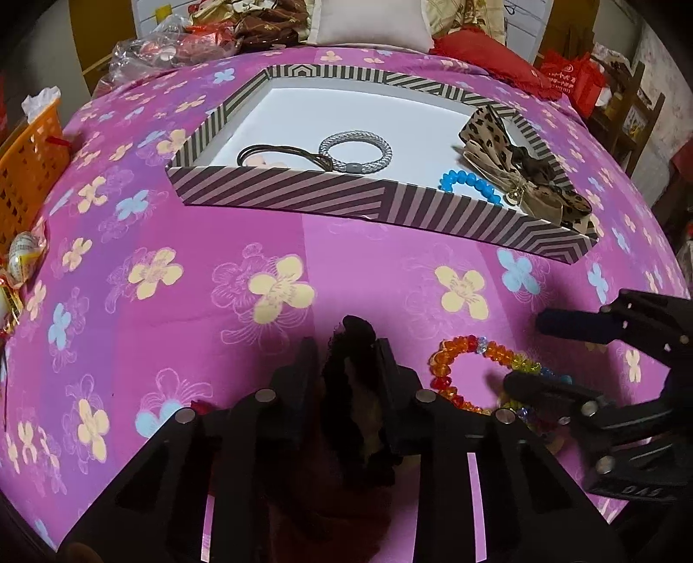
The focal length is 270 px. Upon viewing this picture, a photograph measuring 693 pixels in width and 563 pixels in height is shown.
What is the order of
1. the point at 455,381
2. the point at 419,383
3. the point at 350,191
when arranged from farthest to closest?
the point at 350,191 > the point at 455,381 > the point at 419,383

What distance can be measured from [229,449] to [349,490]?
0.240ft

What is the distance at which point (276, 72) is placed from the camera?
0.819 feet

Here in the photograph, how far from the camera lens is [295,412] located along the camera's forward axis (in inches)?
2.95

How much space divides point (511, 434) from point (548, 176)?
24.4 centimetres

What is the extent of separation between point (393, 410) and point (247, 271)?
0.365 ft

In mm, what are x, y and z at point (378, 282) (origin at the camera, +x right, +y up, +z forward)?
(20, 1, 150)

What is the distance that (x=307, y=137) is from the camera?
0.212 meters

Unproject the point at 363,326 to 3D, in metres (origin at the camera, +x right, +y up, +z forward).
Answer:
(0.010, -0.022, 0.135)

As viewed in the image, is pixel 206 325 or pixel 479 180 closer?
pixel 206 325

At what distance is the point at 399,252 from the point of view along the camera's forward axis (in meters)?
0.160

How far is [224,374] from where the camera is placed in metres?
0.119

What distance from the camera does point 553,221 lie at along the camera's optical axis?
0.526 feet

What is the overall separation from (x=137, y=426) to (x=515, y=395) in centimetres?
20.0

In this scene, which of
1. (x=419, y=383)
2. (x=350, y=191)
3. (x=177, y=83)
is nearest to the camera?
(x=419, y=383)

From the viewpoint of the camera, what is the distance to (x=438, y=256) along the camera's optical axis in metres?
0.161

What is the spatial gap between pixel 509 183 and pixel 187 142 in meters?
0.261

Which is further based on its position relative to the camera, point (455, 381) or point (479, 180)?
point (479, 180)

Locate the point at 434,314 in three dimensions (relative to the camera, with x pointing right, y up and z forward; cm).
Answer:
(5.1, -1.7, 14.2)

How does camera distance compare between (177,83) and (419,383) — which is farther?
(177,83)

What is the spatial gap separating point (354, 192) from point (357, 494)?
0.518ft

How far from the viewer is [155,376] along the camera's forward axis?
4.48 inches

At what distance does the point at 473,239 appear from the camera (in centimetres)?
16.9
